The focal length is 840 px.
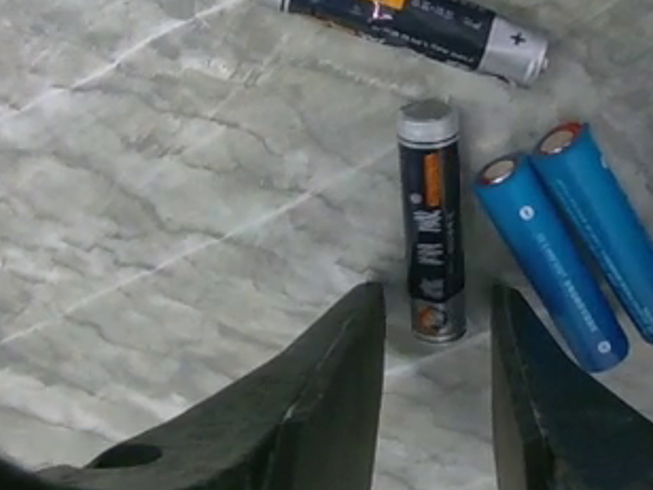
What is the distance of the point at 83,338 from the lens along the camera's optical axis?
6.48 inches

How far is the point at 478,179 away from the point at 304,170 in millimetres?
29

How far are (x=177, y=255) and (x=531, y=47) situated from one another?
0.07 meters

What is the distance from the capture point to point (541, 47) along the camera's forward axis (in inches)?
4.64

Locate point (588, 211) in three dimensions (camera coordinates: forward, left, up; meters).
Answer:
(0.129, -0.042, 0.005)

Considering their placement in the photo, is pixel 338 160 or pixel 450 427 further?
pixel 450 427

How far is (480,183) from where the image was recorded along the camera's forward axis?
132 mm

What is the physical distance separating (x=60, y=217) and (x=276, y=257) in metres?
0.04

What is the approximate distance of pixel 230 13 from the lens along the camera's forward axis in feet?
0.42

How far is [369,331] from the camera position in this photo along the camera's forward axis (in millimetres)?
135

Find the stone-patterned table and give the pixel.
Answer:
(26, 185)

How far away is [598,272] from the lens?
142 mm

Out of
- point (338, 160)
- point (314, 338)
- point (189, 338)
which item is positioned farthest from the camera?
point (189, 338)

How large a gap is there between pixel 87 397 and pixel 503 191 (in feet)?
0.30

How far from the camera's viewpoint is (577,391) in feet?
0.30

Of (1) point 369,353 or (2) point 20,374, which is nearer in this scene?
(1) point 369,353

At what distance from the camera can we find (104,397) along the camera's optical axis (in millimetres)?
172

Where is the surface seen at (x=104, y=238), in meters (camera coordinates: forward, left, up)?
(0.153, 0.038, 0.001)
